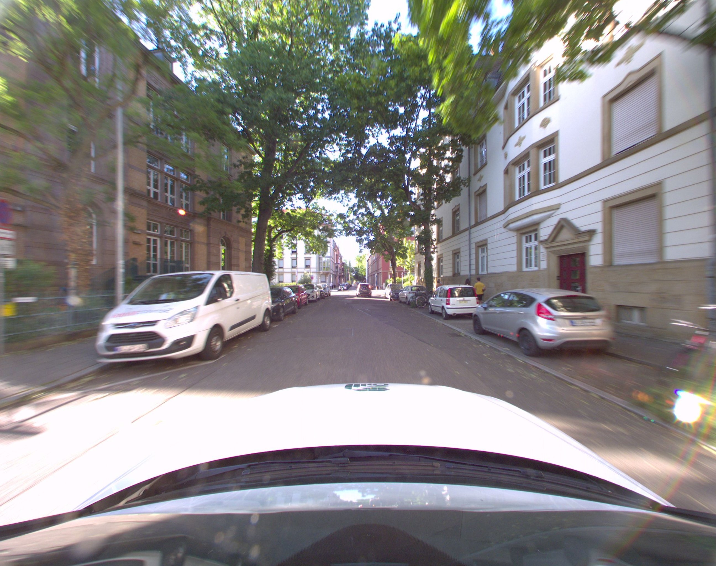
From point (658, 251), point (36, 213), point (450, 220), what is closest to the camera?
point (658, 251)

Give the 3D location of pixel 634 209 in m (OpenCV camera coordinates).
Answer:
(7.51, -1.96, 7.40)

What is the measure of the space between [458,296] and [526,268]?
11.6 feet

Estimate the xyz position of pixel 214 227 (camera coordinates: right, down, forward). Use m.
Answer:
(-12.30, -4.37, 22.16)

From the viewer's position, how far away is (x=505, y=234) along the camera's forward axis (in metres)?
13.4

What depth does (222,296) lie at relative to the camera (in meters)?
6.18

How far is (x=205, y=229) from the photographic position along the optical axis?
21.5 m

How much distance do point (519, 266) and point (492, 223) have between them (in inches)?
133

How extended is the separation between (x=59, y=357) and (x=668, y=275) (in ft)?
44.9

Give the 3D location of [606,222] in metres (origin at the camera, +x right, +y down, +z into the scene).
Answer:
(7.31, -1.76, 8.05)

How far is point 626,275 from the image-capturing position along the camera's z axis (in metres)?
7.41

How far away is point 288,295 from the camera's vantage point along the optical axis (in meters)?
13.0

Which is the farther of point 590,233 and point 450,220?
point 450,220

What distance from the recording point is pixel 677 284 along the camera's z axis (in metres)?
6.25

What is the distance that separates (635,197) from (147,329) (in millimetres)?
11885

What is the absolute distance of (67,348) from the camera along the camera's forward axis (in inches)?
244

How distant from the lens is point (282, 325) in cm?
1014

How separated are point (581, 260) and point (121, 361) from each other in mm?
13122

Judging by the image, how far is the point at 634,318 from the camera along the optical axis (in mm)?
7348

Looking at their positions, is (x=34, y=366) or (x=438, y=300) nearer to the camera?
(x=34, y=366)

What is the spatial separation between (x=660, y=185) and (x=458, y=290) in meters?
7.03

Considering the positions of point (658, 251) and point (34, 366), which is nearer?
point (34, 366)

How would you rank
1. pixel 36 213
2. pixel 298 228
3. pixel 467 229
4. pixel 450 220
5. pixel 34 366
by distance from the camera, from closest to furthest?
pixel 34 366
pixel 36 213
pixel 467 229
pixel 450 220
pixel 298 228
